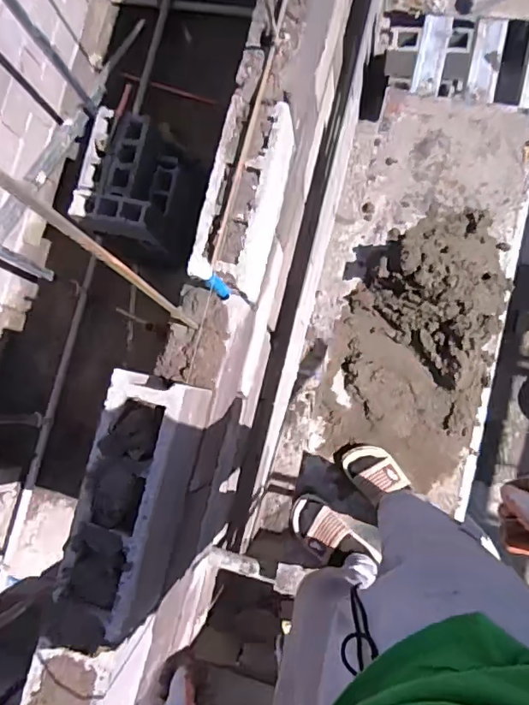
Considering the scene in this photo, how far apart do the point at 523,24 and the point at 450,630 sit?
1473 mm

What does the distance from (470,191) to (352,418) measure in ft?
2.12

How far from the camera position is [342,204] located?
2.74 m

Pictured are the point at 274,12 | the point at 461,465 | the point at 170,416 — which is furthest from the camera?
the point at 461,465

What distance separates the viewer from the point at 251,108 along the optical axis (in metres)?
1.03

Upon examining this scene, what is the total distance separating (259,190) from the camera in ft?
3.40

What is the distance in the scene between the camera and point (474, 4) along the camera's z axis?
1.29m

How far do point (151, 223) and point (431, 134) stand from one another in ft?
4.40

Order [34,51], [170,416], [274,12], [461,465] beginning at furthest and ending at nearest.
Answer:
1. [34,51]
2. [461,465]
3. [274,12]
4. [170,416]

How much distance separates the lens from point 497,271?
1.26 meters

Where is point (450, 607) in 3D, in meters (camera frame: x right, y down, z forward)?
(0.173, 0.236, 0.475)

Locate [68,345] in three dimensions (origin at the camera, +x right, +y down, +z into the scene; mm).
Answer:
(-1072, -40, 2793)

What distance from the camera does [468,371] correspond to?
1216mm

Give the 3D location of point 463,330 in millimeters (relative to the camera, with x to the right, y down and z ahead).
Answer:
(465, -51, 1196)

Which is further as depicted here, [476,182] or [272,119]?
[476,182]

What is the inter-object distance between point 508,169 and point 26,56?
2.18 metres

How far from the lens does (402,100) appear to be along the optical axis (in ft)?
4.37

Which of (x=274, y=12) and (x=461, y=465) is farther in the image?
(x=461, y=465)

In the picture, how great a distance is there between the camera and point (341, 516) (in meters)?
1.24

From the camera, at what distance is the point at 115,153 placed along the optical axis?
2200 millimetres

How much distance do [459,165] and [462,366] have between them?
51.6 cm

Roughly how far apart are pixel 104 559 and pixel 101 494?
0.310ft
